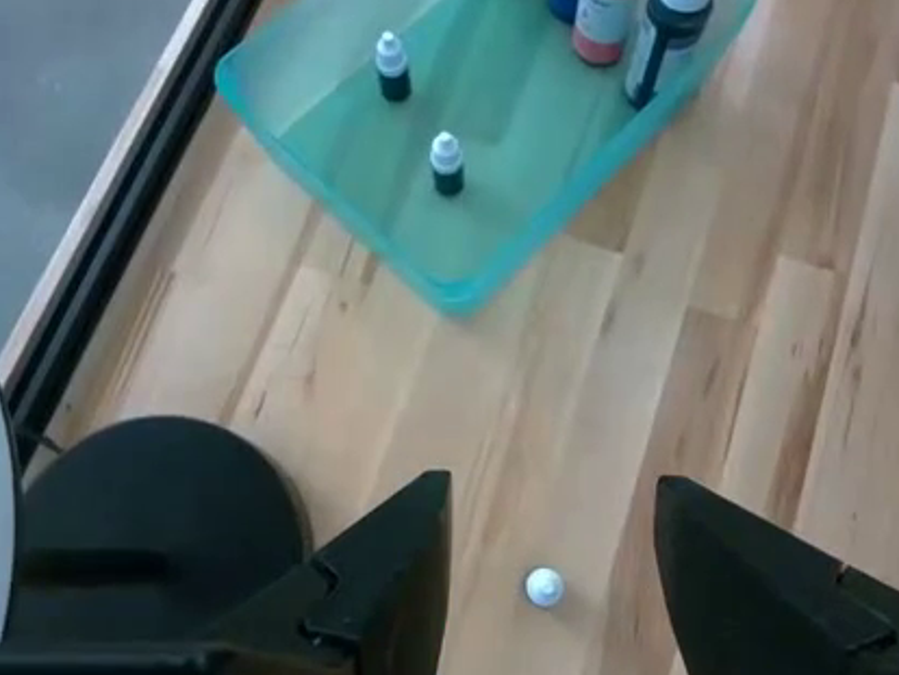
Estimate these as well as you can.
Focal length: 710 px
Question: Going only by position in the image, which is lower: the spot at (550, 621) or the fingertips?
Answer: the spot at (550, 621)

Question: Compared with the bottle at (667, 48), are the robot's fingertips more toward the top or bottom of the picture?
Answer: bottom

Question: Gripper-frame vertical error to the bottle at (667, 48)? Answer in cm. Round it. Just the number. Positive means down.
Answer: -10

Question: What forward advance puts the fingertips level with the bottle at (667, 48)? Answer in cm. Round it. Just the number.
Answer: 33

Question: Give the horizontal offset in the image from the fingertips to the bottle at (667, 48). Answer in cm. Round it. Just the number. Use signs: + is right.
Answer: 8

